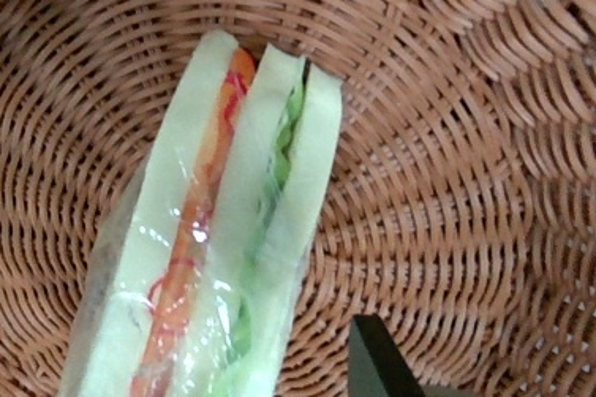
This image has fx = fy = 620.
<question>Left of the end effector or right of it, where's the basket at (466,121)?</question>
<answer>Right</answer>
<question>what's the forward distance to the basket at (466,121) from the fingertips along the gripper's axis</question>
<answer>Around 52 millimetres</answer>
